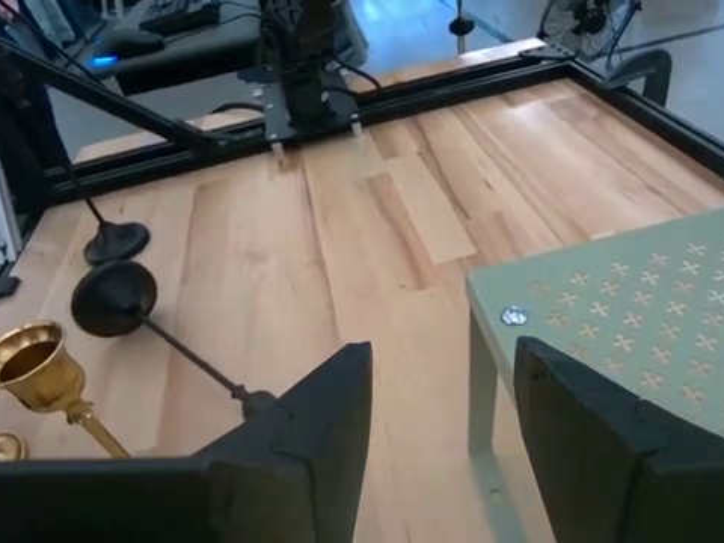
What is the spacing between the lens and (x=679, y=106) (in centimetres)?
210.8

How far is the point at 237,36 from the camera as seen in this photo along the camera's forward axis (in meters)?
0.857

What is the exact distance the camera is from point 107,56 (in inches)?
34.20

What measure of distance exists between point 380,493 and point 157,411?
180mm

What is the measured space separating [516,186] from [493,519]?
0.325 metres

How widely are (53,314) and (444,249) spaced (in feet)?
1.201

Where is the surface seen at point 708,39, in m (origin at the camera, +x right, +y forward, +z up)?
(1.912, 2.534, 1.280)

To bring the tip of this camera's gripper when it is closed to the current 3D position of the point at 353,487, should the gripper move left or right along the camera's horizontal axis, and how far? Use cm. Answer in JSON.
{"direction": "left", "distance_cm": 2.1}

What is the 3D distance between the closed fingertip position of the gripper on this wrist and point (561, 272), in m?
0.094

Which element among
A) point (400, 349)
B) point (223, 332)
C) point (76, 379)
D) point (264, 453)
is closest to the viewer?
point (264, 453)

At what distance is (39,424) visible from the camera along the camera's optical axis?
1.240ft

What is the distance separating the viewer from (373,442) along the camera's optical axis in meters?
0.310

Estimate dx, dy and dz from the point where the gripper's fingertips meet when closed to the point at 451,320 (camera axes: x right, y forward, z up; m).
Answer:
(0.050, 0.263, -0.019)

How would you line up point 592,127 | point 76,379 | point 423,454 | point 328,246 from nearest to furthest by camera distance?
point 76,379 < point 423,454 < point 328,246 < point 592,127

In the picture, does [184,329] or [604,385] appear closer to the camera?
[604,385]

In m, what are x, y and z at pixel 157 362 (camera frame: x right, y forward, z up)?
(-0.161, 0.401, -0.073)

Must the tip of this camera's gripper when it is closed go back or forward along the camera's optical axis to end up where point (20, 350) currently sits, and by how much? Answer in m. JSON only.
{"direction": "forward", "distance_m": 0.097}

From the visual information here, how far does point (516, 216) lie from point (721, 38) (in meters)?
3.025

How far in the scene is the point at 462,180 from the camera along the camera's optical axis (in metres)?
0.508

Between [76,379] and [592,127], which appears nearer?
[76,379]

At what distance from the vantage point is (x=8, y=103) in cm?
58.3

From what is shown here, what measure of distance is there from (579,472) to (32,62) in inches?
25.72

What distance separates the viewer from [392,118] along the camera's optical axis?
646 mm

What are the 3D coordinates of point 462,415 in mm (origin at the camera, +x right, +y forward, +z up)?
(65, 310, -93)

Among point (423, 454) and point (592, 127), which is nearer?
point (423, 454)

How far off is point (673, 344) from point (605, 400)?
0.324 ft

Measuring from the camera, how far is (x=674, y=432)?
62mm
